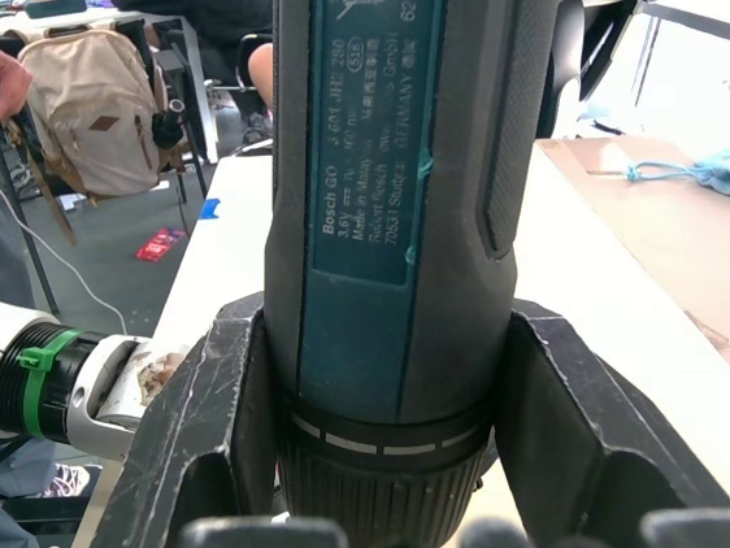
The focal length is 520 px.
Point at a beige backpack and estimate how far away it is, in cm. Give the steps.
Position in the image: (91, 99)
Edge pixels: (85, 32), (110, 195)
Apparent size = √((110 − 85)² + (195 − 32)²) = 165 px
Physical size ≈ 39.0 cm
Depth = focal length × physical size ÷ apparent size = 520 × 39.0 ÷ 165 = 122.9 cm
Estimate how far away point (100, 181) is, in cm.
128.3
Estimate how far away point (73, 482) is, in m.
0.990
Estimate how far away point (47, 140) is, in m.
1.197
